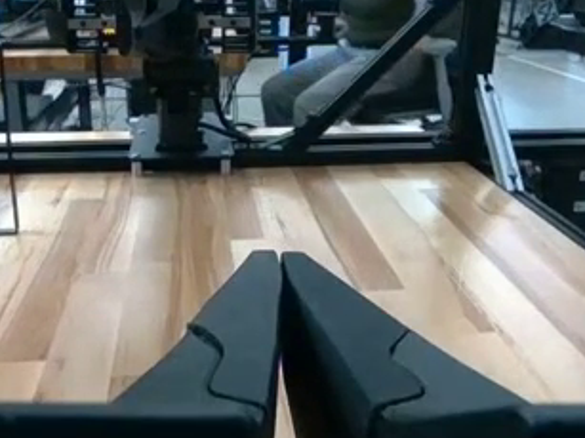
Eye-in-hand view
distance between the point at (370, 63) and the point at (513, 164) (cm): 20.5
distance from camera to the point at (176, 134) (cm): 75.4
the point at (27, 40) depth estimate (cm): 192.5
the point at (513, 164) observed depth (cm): 74.0
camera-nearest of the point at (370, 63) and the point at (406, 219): point at (406, 219)
